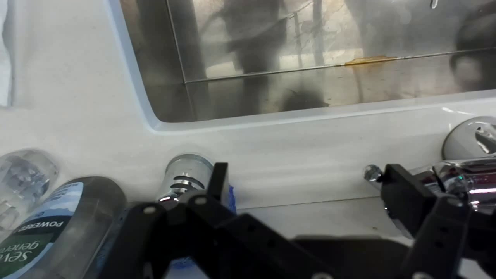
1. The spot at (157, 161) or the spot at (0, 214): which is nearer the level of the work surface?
spot at (157, 161)
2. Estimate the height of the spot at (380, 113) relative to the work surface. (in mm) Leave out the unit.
0
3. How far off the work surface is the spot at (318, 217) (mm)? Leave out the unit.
19
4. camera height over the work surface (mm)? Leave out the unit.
222
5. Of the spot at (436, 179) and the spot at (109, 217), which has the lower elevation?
spot at (109, 217)
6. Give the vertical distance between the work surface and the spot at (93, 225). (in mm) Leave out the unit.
52
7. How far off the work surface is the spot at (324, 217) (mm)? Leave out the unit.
19
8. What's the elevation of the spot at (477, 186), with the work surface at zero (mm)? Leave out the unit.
74
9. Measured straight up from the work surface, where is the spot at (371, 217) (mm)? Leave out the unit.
25
